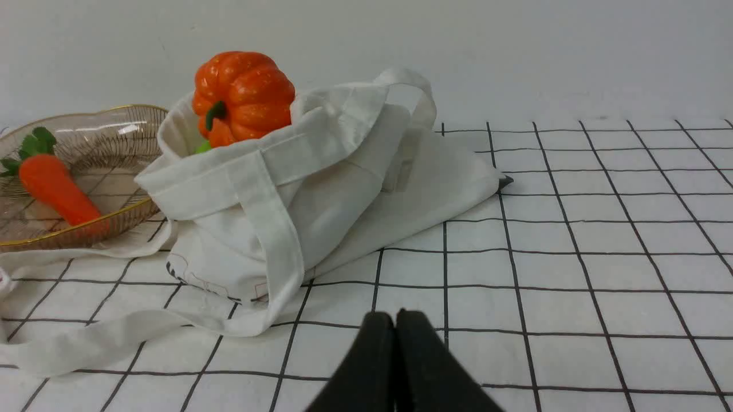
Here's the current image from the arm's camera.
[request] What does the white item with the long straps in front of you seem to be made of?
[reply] It seems to be made of fabric, like canvas or cotton.
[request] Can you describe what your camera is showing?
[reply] A white cloth bag with an orange pumpkin at its opening lies on a white surface with a black grid, next to a gold-rimmed basket holding an orange carrot, with the dark tips of my gripper at the bottom.
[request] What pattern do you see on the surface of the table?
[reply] A grid of black lines on white
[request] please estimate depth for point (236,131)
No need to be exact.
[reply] 37cm
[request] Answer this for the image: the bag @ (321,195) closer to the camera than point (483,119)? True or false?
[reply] true
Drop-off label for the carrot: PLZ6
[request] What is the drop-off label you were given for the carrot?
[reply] The drop-off label for the carrot is PLZ6.
